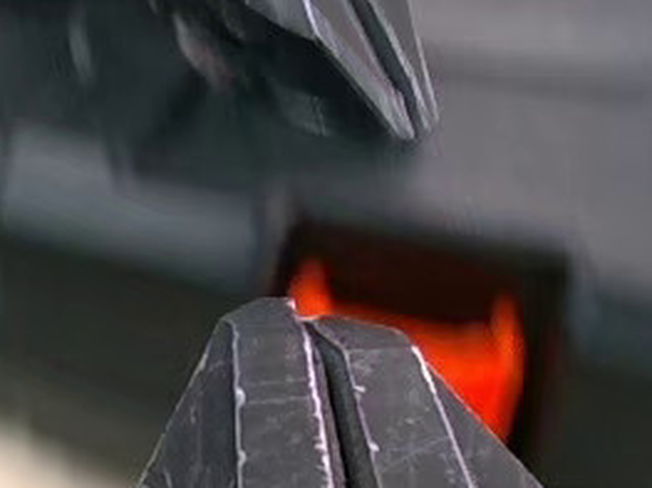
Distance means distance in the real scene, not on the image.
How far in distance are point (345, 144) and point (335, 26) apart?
17mm

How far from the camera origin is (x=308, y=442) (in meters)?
0.070

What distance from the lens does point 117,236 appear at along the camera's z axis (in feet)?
0.426

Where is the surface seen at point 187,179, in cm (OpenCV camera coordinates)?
(-1.9, -0.9, 13.3)

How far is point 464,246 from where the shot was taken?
12.8 centimetres

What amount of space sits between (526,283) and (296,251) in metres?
0.030

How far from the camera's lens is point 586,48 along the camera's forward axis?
0.169 metres

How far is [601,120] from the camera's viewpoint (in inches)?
5.92

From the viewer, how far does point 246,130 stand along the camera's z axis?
0.143 m

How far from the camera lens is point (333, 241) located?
0.132 m

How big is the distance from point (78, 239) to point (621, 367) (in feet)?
0.234

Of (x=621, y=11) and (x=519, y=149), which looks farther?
(x=621, y=11)

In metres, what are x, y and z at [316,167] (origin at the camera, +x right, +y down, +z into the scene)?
(-0.002, -0.011, 0.139)

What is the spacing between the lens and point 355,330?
3.51 inches

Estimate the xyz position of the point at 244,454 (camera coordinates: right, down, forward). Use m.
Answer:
(-0.006, 0.015, 0.069)

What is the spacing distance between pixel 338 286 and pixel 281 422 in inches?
2.45

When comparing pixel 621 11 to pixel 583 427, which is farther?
pixel 621 11

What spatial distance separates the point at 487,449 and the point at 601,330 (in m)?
0.053

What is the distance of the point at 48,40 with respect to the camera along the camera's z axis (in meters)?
0.158
